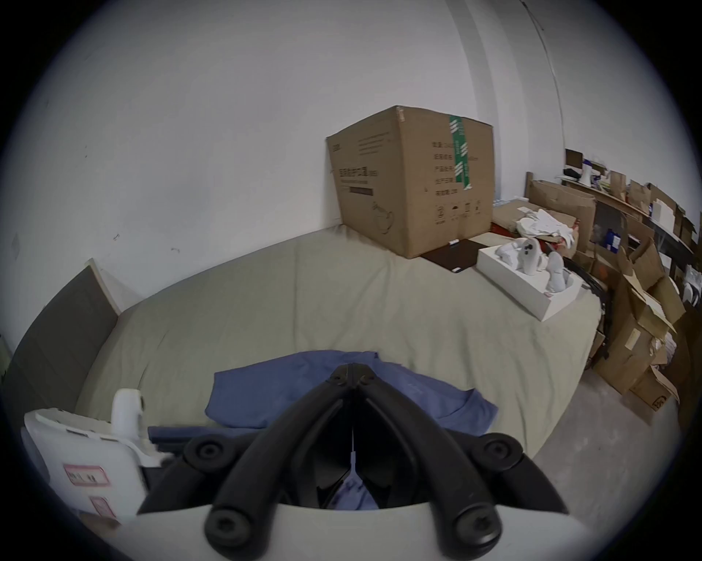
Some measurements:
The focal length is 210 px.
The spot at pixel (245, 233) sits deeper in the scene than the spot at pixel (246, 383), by sixty-one centimetres.
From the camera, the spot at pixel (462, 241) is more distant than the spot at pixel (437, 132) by twenty-four centimetres.
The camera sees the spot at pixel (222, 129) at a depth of sixty-seven centimetres.
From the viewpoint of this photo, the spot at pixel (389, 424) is six centimetres away.
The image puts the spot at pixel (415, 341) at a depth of thirty-nine centimetres.
